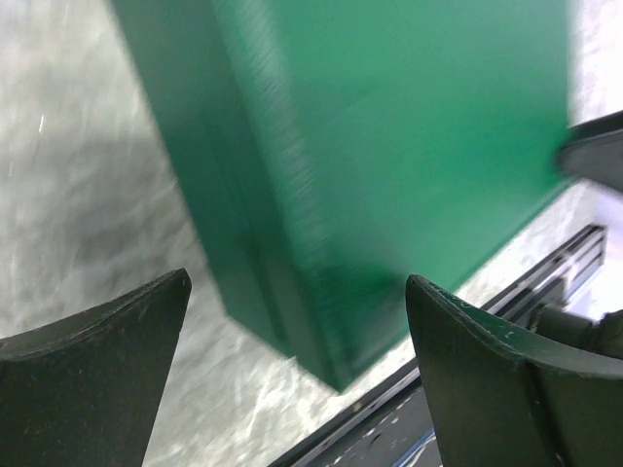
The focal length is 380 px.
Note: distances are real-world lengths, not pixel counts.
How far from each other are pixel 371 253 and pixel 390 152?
3.7 centimetres

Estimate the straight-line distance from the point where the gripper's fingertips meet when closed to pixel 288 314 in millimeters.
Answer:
13

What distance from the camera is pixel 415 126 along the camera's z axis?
0.472 ft

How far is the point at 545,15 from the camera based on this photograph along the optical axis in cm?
19.4

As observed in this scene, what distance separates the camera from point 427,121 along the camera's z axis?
148 mm

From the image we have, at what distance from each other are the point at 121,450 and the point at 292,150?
94 mm

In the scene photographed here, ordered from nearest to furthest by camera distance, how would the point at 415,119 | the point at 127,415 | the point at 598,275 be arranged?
the point at 127,415
the point at 415,119
the point at 598,275

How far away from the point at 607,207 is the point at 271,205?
72.3 cm

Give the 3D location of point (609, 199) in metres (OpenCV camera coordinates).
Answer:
(0.496, -0.060, 0.623)

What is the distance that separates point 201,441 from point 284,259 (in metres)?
0.152

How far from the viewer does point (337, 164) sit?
12.3 centimetres

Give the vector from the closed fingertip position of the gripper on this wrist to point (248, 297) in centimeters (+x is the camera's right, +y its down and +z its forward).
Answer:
(-2.2, 1.0, 2.2)

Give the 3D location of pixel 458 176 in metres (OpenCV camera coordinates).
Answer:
(0.065, -0.026, 0.166)

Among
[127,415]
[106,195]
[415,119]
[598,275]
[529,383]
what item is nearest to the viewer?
[529,383]

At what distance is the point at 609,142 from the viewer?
209 mm

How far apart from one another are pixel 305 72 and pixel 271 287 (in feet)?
0.253

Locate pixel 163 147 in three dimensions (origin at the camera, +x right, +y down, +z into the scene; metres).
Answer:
(-0.068, -0.041, 0.175)

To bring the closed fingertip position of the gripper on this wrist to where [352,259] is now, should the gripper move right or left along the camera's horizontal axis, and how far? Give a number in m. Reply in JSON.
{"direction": "right", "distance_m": 0.021}

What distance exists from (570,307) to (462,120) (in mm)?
588

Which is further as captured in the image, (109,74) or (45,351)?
(109,74)

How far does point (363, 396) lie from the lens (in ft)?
1.008

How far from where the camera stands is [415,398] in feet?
1.157

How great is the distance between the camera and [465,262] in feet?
0.592

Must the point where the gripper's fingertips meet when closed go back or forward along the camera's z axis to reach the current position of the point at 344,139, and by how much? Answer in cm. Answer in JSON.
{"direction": "back", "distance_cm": 2.6}

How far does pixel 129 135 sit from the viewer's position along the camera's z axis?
166 millimetres

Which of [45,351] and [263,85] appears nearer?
[45,351]
